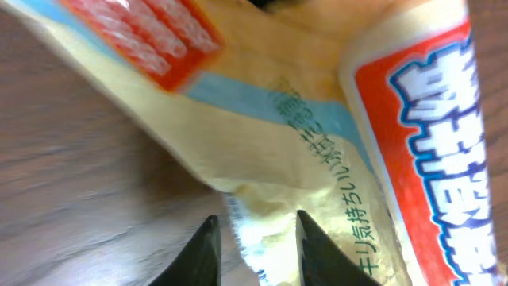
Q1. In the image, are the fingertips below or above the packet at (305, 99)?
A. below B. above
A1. A. below

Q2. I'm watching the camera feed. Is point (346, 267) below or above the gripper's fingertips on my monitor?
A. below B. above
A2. A. below

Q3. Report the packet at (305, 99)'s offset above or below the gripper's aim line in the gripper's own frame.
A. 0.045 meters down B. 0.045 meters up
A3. B. 0.045 meters up

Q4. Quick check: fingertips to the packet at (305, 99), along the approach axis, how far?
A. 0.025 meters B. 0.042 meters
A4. A. 0.025 meters

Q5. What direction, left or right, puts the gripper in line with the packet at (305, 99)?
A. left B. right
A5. B. right

